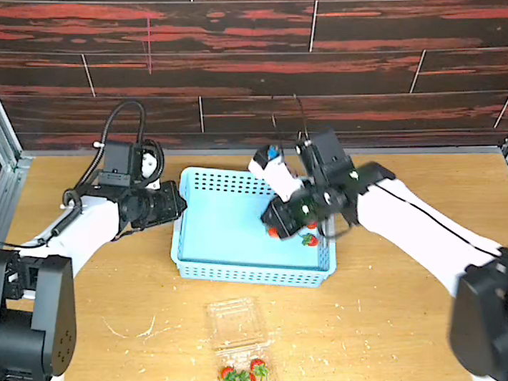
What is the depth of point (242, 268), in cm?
94.1
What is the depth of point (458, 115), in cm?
118.8
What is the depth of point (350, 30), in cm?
98.9
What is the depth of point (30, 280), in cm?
56.8
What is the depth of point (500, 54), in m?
1.051
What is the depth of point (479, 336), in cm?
53.6
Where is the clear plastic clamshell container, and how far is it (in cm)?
(250, 379), 87.7 cm
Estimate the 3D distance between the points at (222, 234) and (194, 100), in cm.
30.2
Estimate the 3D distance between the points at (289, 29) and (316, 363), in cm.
61.5
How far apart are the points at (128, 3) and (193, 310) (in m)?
0.576
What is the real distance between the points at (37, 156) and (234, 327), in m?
0.636
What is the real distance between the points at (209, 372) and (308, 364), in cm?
17.1
